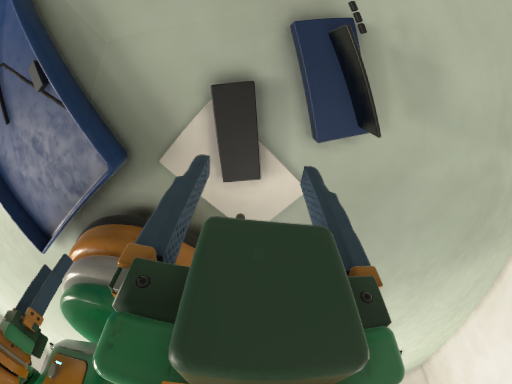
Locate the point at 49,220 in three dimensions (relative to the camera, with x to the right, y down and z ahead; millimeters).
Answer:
(-526, 73, 386)

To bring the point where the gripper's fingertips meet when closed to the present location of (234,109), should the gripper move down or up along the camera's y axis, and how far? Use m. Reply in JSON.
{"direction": "up", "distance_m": 0.097}

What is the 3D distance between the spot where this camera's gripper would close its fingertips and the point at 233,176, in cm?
17.6

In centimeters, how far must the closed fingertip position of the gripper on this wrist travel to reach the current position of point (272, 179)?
19.9

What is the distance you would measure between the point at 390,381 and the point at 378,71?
0.383m

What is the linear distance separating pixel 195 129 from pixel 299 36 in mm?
201

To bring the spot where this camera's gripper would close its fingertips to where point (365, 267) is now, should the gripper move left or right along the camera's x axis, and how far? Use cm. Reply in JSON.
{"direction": "right", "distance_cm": 4.5}

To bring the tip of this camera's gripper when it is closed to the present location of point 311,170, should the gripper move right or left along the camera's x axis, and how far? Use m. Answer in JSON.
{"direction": "right", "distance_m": 0.040}

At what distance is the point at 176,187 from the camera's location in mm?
117

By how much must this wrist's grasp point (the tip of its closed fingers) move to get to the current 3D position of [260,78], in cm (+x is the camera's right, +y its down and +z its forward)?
(0.6, -14.6, 12.1)

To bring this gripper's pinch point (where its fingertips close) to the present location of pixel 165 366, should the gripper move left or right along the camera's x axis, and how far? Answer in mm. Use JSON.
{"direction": "left", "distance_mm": 20}

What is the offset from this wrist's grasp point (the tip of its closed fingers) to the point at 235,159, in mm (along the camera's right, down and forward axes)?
(-31, -32, 158)

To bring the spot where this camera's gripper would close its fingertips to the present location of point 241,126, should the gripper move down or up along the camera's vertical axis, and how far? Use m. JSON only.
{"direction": "up", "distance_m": 0.075}

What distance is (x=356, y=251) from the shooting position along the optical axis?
0.089 metres

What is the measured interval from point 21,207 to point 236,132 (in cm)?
62.9

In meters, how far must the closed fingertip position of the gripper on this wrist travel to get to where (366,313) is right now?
0.131

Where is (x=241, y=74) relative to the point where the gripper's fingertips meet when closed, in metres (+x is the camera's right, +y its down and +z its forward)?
(-0.021, -0.151, 0.117)

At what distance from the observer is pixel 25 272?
1.731ft

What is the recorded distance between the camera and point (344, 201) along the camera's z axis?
400 mm

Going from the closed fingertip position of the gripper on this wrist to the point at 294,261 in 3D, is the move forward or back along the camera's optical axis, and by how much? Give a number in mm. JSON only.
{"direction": "back", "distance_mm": 127}
